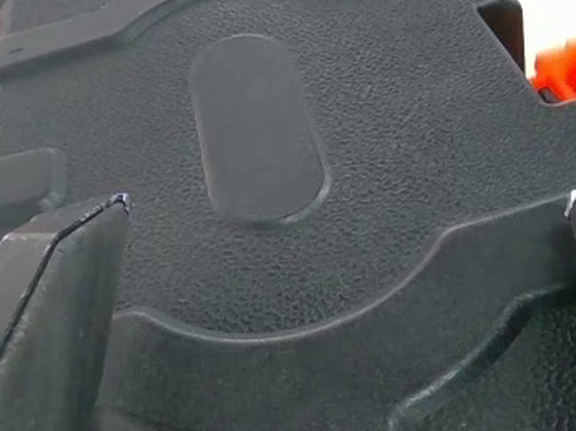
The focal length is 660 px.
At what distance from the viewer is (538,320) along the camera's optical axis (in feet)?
0.307

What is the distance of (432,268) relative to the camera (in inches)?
3.87

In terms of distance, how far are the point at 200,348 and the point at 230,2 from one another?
3.35 inches

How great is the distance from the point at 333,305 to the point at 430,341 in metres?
0.015

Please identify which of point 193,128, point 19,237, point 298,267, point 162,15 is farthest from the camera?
point 162,15

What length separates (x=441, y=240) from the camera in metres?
0.101

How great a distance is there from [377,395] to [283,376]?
0.013 meters

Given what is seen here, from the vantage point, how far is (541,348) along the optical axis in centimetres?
9.2

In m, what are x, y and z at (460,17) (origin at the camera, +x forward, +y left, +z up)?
(0.131, -0.035, 0.040)

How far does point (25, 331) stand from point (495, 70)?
0.093 meters

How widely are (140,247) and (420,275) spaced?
4.6 cm

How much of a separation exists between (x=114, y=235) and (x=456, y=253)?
50 millimetres

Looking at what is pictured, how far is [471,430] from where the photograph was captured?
86mm

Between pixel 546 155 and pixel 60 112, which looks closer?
pixel 546 155

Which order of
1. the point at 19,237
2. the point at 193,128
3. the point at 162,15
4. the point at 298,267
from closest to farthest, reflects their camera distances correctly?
1. the point at 19,237
2. the point at 298,267
3. the point at 193,128
4. the point at 162,15

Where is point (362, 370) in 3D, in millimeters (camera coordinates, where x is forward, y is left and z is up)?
(91, -10, -21)

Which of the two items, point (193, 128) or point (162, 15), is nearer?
point (193, 128)

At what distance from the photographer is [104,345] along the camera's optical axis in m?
0.088

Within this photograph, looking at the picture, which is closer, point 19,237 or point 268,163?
point 19,237

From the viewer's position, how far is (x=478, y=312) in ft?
0.307

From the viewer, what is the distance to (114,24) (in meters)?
0.146

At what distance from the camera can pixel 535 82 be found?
14.1 centimetres

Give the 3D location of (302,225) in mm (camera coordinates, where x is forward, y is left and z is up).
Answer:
(108, -2, -2)
